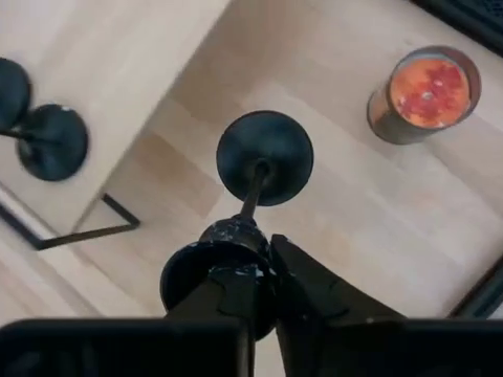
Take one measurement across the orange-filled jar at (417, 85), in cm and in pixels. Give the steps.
Physical size: about 7.4 cm
Edge pixels: (404, 58), (440, 130)
Apparent size = sqrt((440 - 404)^2 + (130 - 58)^2) = 80 px
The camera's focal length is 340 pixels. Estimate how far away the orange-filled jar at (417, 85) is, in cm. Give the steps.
Distance = focal length * physical size / apparent size = 340 * 7.4 / 80 = 31.4 cm
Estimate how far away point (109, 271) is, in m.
0.457
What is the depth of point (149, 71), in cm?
29.4
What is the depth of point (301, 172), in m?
0.169
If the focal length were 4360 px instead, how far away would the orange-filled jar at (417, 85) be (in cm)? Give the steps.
Distance = focal length * physical size / apparent size = 4360 * 7.4 / 80 = 403.3 cm
